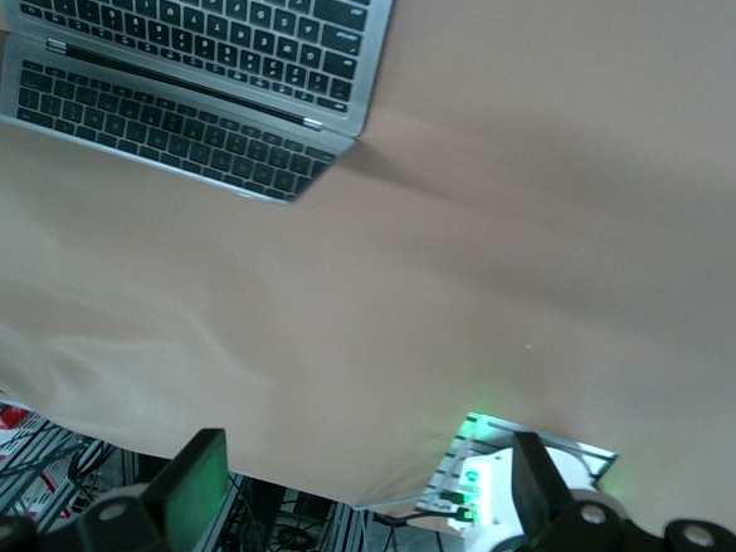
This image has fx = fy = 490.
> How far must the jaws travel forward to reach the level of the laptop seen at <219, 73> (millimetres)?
Estimated 265 mm.
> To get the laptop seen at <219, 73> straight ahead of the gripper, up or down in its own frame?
It's up.
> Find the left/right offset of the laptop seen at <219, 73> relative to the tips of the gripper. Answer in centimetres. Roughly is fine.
Should be 14 cm to the left.
